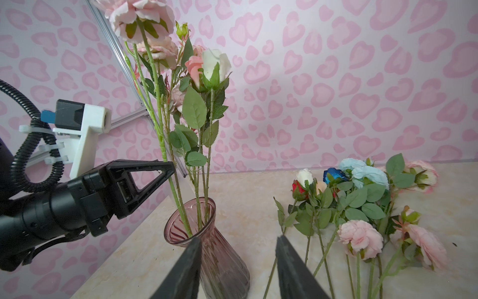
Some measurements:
If you scanned the image starting at its left edge, which would you reach last, the pale pink bloom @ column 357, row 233 or the vase?
=> The pale pink bloom.
If you index the photo as a matrix with rows counted from the top, does the vase sit in an earlier row than the pale pink bloom?
=> No.
If this photo were rotated 180 degrees, which side of the vase would the pale pink bloom be on: left or right?
=> Left.
